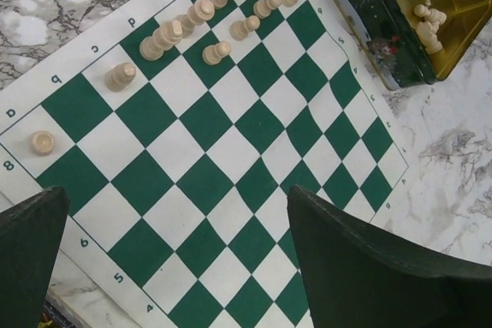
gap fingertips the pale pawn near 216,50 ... 175 millimeters
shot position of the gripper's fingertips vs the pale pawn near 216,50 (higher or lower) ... lower
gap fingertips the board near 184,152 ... 153 millimeters
